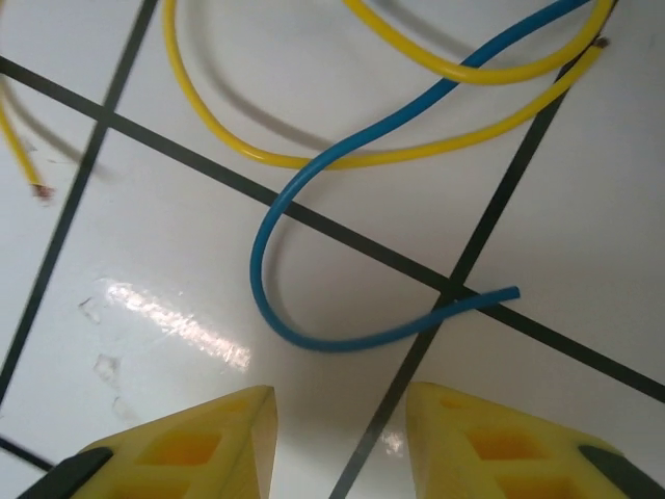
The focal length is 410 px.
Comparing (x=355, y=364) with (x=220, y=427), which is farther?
(x=355, y=364)

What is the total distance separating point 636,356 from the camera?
0.100 meters

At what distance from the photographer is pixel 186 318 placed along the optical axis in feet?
0.362

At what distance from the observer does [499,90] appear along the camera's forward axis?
9.7cm

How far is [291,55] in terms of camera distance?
10.0 cm

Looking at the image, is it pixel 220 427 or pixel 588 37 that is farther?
pixel 588 37

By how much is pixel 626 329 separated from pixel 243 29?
0.392 ft

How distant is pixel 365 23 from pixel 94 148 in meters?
0.076

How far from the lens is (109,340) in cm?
11.3

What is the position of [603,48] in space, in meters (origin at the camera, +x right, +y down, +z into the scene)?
(0.062, -0.047, 0.094)

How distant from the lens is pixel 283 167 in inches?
4.07

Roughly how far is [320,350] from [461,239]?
46 millimetres

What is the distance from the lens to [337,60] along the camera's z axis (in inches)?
3.91

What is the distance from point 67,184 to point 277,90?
0.062m

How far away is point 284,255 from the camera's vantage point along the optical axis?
10.6cm

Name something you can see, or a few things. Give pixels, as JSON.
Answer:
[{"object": "short blue cable", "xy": [264, 305]}, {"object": "loose yellow cable", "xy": [343, 161]}]

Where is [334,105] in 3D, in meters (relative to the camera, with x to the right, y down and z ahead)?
(0.000, -0.036, 0.101)
